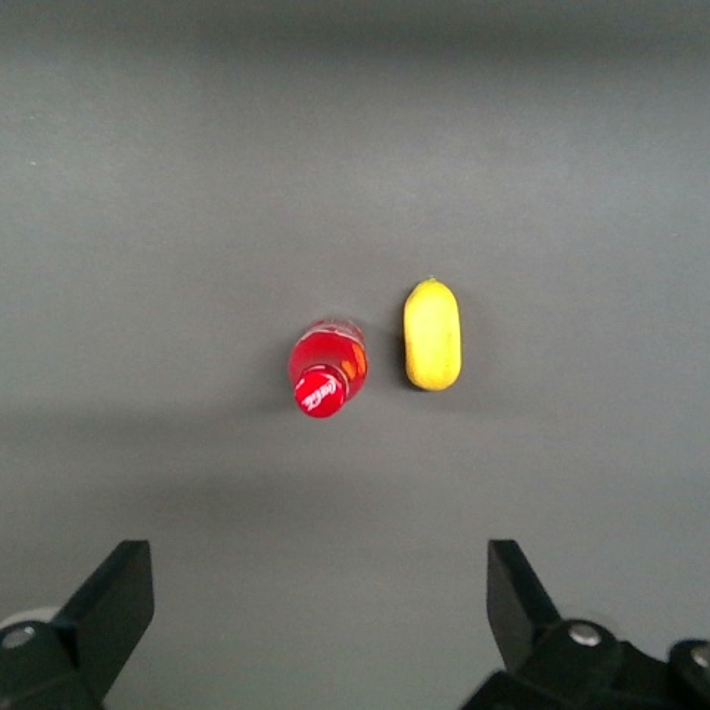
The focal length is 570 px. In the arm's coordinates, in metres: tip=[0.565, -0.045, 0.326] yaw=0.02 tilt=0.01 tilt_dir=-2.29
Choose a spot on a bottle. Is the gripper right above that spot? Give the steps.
Bottle: at (330, 367)
Going straight down, the gripper lands at: (333, 417)
Error right in the picture ≈ -0.003 m
Error up in the picture ≈ 0.024 m
Picture right, in the arm's axes = (cos(yaw), sin(yaw)) = (cos(0.02), sin(0.02)) = (1.000, 0.020)
Picture up, in the arm's axes = (-sin(yaw), cos(yaw)) = (-0.020, 1.000)
Move = error right × picture right + error up × picture up = -0.003 × (1.000, 0.020) + 0.024 × (-0.020, 1.000) = (-0.003, 0.024) m
Target = tip + move = (0.565, -0.045) + (-0.003, 0.024) = (0.562, -0.021) m
Length of the move = √((-0.003)² + 0.024²) = 0.024 m
Lined up (within 0.02 m)? 0.024 ≥ 0.02, so no
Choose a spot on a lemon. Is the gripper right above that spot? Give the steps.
Lemon: at (431, 337)
Going straight down, the gripper lands at: (333, 417)
Error right in the picture ≈ 0.070 m
Error up in the picture ≈ 0.027 m
Picture right, in the arm's axes = (cos(yaw), sin(yaw)) = (cos(0.02), sin(0.02)) = (1.000, 0.020)
Picture up, in the arm's axes = (-sin(yaw), cos(yaw)) = (-0.020, 1.000)
Move = error right × picture right + error up × picture up = 0.070 × (1.000, 0.020) + 0.027 × (-0.020, 1.000) = (0.069, 0.028) m
Target = tip + move = (0.565, -0.045) + (0.069, 0.028) = (0.634, -0.017) m
Length of the move = √(0.069² + 0.028²) = 0.074 m
Lined up (within 0.02 m)? 0.074 ≥ 0.02, so no
